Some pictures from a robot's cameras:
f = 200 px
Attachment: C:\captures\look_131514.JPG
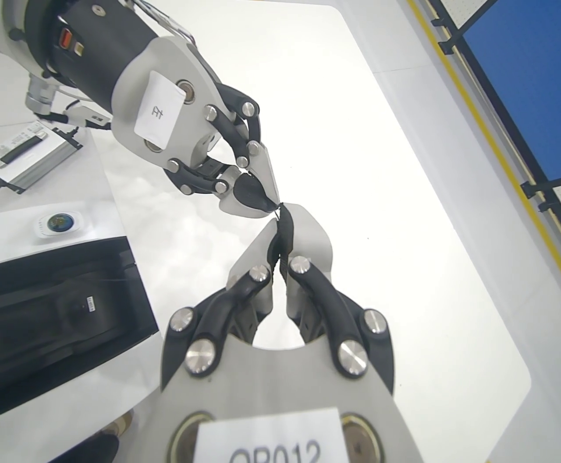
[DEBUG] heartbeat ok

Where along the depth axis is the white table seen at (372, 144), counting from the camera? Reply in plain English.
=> I'd say 16.0 in.
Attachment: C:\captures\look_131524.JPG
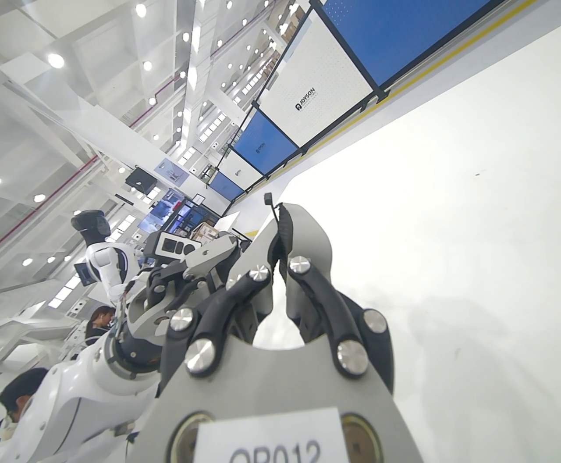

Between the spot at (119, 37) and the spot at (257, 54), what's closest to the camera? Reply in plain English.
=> It's the spot at (119, 37).
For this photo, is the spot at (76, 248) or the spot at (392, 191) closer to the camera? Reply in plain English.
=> Going with the spot at (392, 191).
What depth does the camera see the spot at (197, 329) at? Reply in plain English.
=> It's about 2.6 in away.
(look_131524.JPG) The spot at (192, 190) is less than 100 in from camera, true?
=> no
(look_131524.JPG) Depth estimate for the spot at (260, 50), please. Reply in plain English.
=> Looks like 210.8 in.
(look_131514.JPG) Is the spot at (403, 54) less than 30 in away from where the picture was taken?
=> no
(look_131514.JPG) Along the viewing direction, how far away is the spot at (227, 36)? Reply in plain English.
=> Roughly 14.0 in from the viewpoint.
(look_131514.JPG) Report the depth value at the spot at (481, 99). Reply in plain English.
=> Depth: 56.4 in.
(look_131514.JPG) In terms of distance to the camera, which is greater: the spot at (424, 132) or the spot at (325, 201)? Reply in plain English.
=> The spot at (424, 132) is further away.
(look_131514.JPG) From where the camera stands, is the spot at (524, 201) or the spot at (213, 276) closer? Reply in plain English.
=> Should be the spot at (213, 276).
